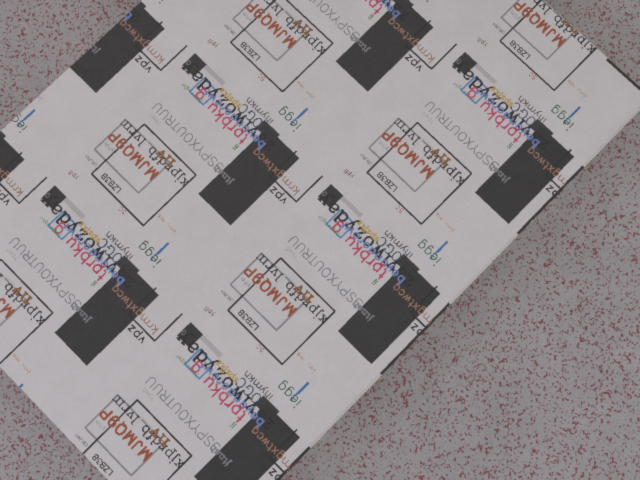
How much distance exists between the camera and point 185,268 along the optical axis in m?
0.38

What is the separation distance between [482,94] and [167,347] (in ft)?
0.47

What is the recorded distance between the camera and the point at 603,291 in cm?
39.7

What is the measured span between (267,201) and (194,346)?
2.21 inches

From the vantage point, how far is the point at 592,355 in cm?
39.3

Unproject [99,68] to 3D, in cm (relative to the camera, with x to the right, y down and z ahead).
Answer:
(-7.9, -6.1, 39.6)

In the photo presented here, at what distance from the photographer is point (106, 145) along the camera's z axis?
39.1 cm

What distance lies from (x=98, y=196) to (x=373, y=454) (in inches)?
5.18

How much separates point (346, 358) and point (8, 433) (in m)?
0.12

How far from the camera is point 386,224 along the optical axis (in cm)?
38.6

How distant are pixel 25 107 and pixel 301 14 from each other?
108 millimetres

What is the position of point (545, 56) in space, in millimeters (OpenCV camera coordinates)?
(81, -66, 397)

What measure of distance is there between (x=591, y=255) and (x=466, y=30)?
0.304 feet

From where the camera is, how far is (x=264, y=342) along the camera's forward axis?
1.241ft

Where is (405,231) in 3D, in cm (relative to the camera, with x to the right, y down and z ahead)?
(3.0, -0.3, 38.5)

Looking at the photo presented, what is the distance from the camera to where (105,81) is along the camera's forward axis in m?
0.40

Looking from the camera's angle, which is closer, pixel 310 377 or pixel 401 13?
pixel 310 377

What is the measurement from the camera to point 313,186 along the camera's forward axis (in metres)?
0.39

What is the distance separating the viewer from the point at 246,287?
1.252ft
